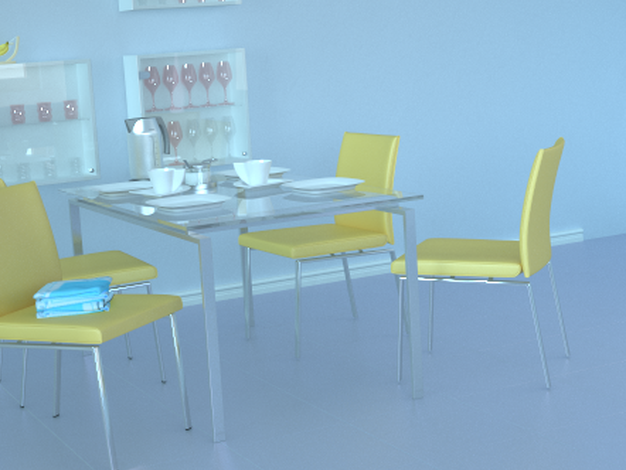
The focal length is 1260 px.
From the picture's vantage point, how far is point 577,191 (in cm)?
598

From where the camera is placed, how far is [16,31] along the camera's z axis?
4651 mm

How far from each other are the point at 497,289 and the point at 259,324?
101cm

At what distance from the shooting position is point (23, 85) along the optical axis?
4528 mm

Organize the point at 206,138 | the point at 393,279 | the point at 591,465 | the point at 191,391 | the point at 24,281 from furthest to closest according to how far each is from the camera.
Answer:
the point at 393,279 > the point at 206,138 > the point at 191,391 > the point at 24,281 > the point at 591,465

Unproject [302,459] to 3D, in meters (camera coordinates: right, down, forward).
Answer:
(-0.03, 0.57, 3.19)

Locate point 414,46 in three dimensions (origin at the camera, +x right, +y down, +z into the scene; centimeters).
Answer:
(44, -82, 546)

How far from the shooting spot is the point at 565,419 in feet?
11.1

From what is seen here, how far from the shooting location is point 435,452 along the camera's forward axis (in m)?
3.19

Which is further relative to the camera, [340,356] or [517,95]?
[517,95]

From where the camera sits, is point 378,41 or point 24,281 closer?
point 24,281

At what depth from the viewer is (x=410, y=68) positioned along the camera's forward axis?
547 cm

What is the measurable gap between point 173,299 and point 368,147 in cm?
127

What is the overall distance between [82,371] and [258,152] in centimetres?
139

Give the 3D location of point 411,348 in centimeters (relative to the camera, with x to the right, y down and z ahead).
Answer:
(28, 33, 363)

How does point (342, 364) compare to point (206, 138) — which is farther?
point (206, 138)

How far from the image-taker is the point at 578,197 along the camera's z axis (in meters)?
5.98

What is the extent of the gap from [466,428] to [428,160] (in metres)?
2.36

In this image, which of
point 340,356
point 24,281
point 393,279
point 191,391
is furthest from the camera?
point 393,279

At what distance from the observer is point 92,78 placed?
15.8ft

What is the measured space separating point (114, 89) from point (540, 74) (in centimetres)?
206

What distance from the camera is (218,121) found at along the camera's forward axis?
4.90m

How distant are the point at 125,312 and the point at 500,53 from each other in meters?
2.95
